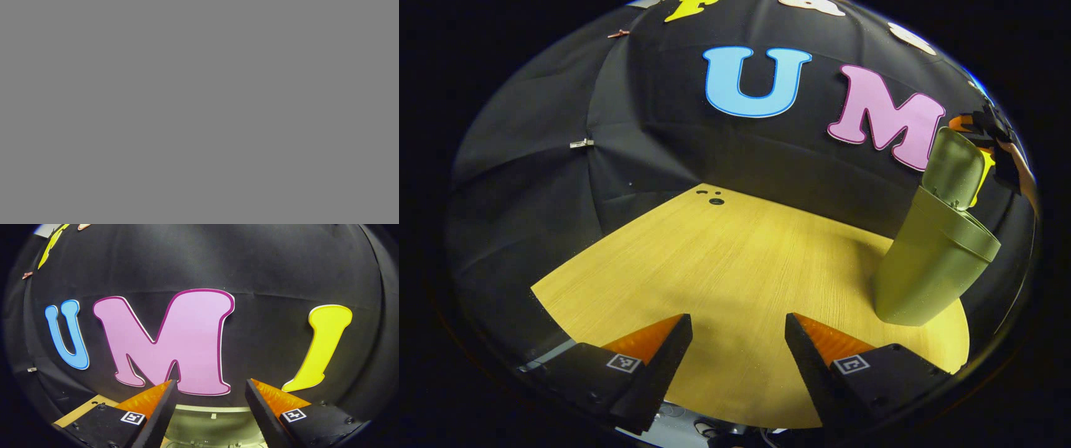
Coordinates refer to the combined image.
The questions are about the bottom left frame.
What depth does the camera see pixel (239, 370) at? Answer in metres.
0.302m
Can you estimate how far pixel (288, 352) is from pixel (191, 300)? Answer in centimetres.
24.3cm
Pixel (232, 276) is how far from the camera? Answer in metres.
0.223m
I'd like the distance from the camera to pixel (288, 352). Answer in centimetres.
26.6cm
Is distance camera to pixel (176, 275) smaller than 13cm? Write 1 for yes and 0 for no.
0
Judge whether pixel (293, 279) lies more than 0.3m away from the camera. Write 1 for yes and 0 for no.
0
